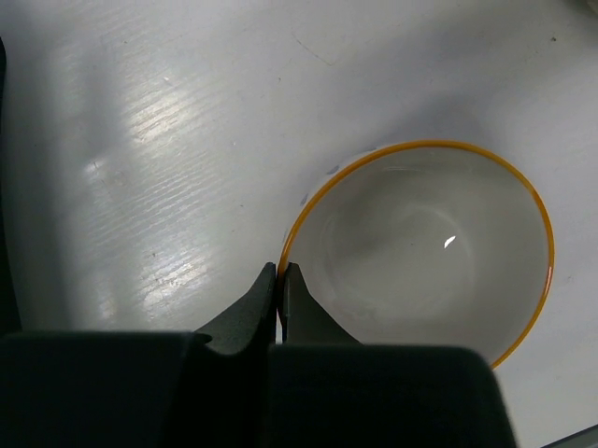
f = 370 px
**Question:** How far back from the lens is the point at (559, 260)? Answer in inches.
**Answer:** 8.0 in

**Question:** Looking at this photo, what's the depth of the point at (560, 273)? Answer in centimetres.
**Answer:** 20.5 cm

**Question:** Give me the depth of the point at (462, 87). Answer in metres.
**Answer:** 0.170 m

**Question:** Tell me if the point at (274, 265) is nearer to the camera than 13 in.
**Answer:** Yes

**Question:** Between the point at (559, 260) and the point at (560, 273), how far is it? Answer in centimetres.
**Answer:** 0.8 cm

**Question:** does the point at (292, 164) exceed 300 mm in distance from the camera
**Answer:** No

